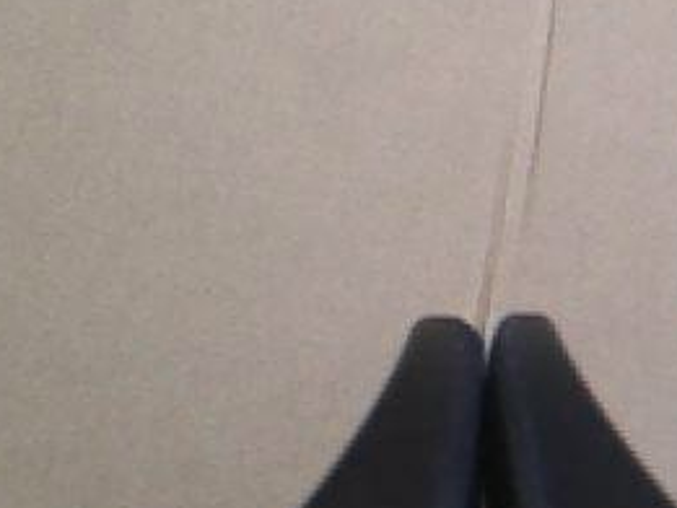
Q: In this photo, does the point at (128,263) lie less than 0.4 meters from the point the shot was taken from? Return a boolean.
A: true
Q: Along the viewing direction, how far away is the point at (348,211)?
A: 0.28 meters
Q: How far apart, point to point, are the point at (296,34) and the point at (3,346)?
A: 0.09 meters
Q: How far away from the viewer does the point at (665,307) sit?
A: 0.27 meters
